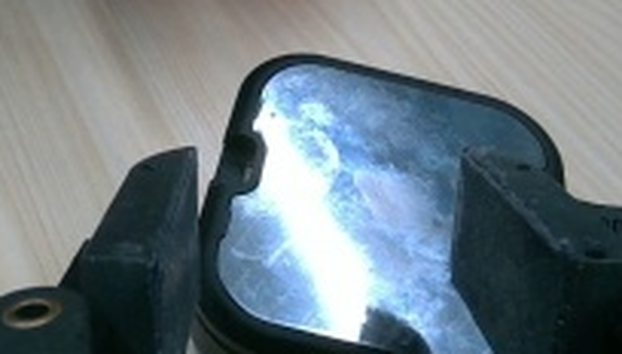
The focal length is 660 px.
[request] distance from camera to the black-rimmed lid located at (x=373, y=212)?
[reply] Approximately 13.8 centimetres.
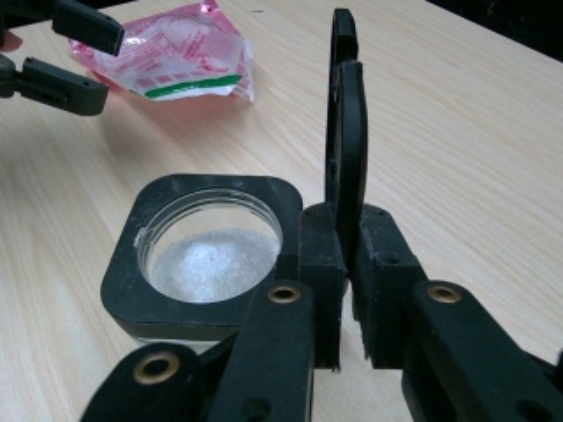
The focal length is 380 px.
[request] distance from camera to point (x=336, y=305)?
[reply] Approximately 7.8 centimetres.
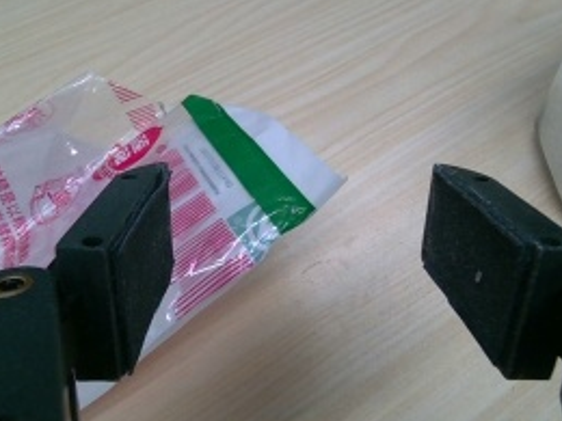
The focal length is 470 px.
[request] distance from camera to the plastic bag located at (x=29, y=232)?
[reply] Approximately 15.4 centimetres.
